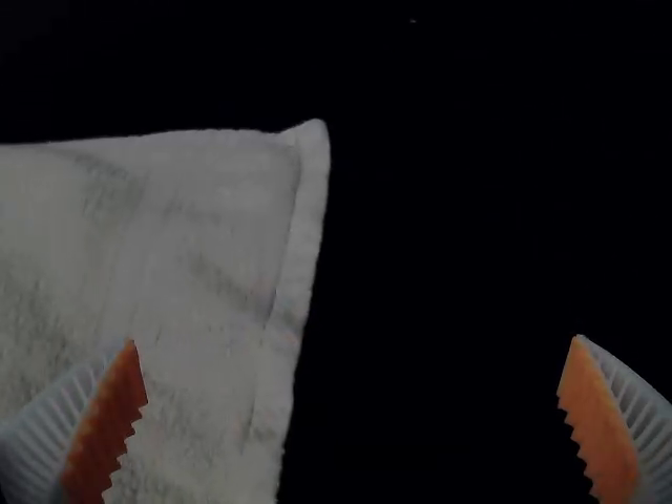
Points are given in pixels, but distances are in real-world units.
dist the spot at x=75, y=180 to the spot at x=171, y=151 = 51 mm
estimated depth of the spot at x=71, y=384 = 107 mm
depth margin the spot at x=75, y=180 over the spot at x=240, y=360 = 43 mm
